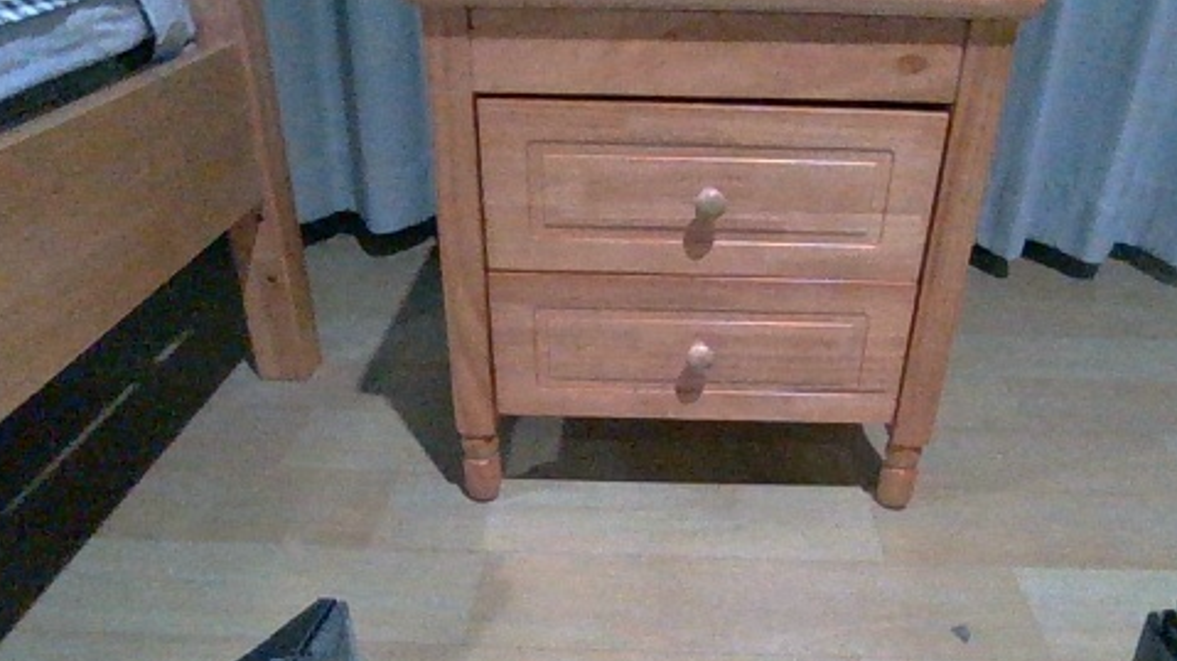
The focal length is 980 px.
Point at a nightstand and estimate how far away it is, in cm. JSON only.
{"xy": [711, 153], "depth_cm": 78.1}
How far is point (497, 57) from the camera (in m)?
0.743
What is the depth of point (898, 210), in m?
0.801
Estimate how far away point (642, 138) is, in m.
0.774
